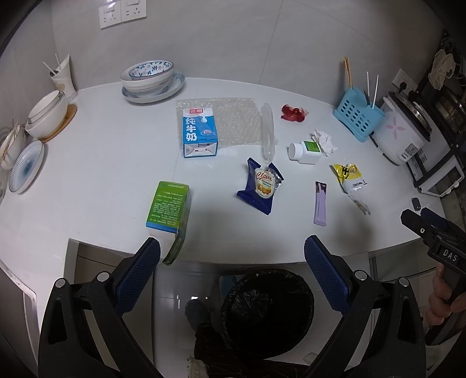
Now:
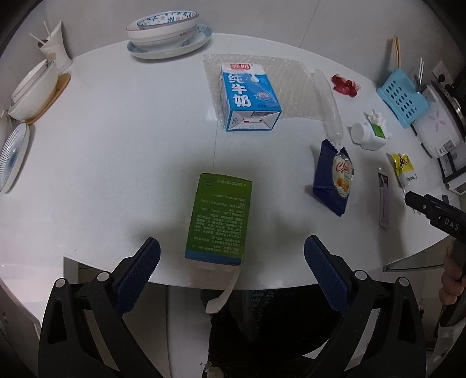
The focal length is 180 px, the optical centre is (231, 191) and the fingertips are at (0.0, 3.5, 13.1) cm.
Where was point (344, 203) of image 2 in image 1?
[269, 204]
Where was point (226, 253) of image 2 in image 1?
[168, 224]
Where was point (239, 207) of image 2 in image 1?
[179, 199]
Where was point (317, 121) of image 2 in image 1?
[256, 146]
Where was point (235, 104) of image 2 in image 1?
[186, 139]
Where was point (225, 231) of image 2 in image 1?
[169, 212]
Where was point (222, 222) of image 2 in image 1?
[168, 207]
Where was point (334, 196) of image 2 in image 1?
[257, 198]
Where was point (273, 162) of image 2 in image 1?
[214, 177]
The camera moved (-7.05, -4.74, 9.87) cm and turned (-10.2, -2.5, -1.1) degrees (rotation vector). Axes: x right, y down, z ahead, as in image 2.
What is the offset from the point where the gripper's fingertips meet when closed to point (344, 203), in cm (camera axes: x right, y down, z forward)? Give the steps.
Same point in image 1: (269, 204)
Lens distortion: too large to triangulate
Depth by eye ≈ 19.9 cm
Right of the camera ≈ 14.7 cm
Down from the camera ≈ 1.6 cm
From the fingertips = (right, down, depth) − fingertips = (14.7, 1.6, 19.9) − (0.0, 3.5, 13.1) = (14.7, -1.9, 6.8) cm
Between the fingers? no
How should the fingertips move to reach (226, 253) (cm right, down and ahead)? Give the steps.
Same point in image 1: (168, 224)
Lens distortion: small
Corrected for the turn = (168, 224) rotated by (10.2, 2.5, 1.1) degrees = (177, 190)
Shift in y = 190 − 253 = -63 px
Pixels from centre = 190 − 191 = -1 px
Depth = (focal length × move down − pixels from centre × move ahead) ÷ shift = (180 × (-4.74) − (-1) × 9.87) ÷ (-63) = (-853.2 − (-9.87)) ÷ (-63) = -843.33 ÷ (-63) = 13.4 cm
Right of the camera ≈ -0.4 cm
Down from the camera ≈ 4.8 cm
From the fingertips = (right, down, depth) − fingertips = (-0.4, 4.8, 13.4) − (0.0, 3.5, 13.1) = (-0.4, 1.3, 0.3) cm
Between the fingers? maybe
